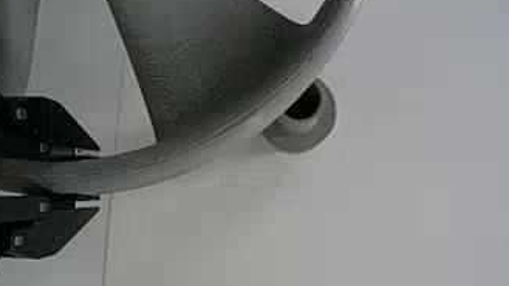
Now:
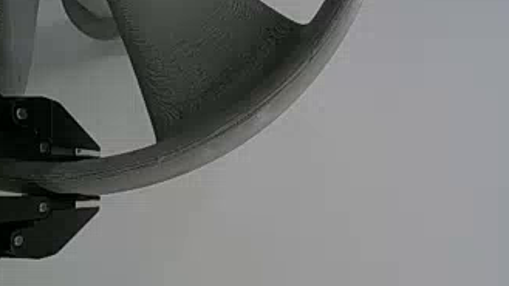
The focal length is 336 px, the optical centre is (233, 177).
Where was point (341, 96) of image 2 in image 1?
[484, 202]
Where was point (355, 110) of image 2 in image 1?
[499, 216]
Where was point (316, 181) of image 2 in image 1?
[458, 283]
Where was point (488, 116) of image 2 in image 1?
out of view
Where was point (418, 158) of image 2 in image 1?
out of view
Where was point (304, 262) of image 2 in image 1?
out of view
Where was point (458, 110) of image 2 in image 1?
out of view
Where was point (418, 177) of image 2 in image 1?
out of view
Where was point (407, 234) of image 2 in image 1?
out of view
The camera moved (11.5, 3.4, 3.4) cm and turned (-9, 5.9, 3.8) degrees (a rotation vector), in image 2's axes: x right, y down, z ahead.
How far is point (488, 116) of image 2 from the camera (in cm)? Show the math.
Same point in image 1: out of view, so can't triangulate
Depth by eye ≈ 32.9 cm
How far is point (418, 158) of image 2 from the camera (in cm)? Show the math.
Same point in image 1: out of view, so can't triangulate
Depth by eye ≈ 33.4 cm
